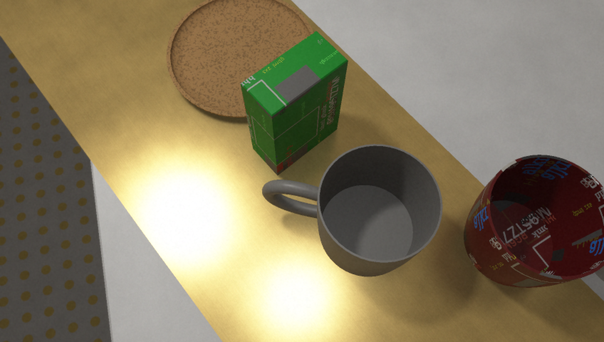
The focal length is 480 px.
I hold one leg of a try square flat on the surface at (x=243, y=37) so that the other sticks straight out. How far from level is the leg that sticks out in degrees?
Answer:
90
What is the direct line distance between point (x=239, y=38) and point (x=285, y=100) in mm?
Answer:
164
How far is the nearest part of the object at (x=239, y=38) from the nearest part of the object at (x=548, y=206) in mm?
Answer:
167
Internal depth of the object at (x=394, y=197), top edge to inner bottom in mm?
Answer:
65
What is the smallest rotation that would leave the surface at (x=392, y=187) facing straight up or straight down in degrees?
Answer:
85
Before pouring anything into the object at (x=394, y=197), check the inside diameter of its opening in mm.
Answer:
79
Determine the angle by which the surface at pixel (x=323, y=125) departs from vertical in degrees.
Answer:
0
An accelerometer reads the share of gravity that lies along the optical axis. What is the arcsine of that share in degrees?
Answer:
67
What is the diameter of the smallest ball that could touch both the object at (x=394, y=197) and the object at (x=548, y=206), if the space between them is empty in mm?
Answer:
28
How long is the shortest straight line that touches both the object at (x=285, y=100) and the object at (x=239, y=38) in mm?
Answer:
11
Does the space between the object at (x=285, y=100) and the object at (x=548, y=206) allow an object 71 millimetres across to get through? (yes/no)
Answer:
Yes
